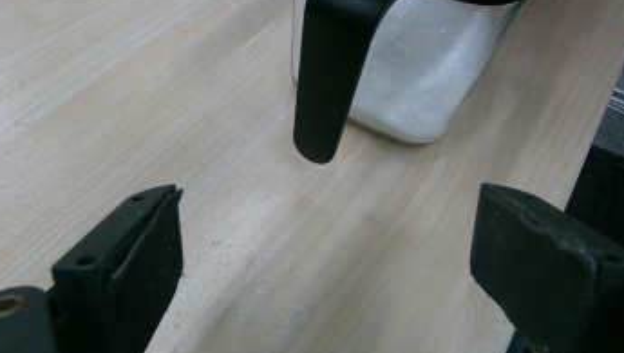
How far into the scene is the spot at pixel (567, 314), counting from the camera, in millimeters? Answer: about 69 millimeters
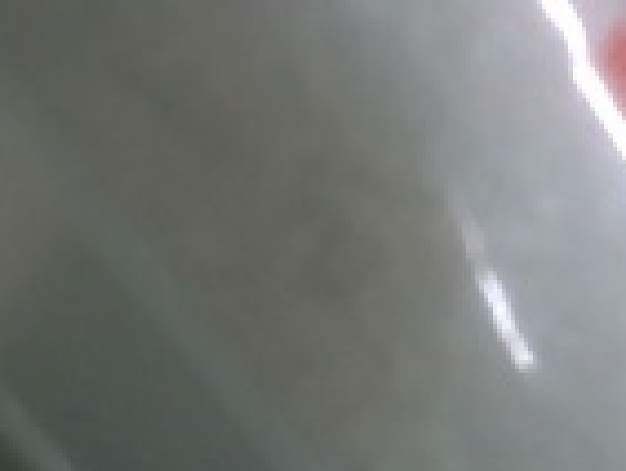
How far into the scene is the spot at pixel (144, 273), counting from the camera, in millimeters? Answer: about 51 millimeters
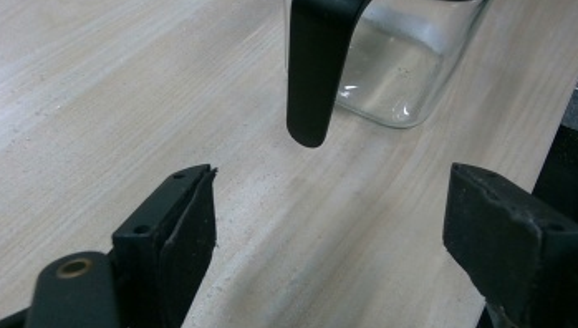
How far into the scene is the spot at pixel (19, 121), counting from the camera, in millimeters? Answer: about 165 millimeters
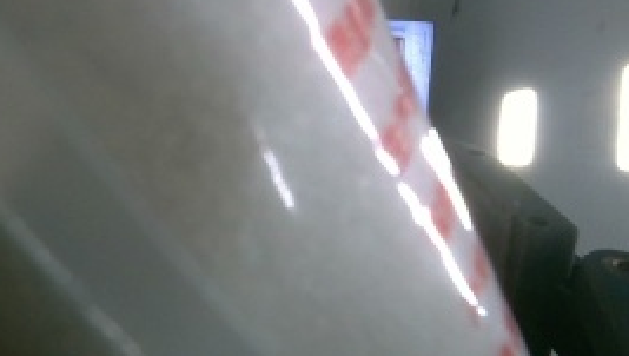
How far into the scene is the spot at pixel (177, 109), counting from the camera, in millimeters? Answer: about 48 millimeters
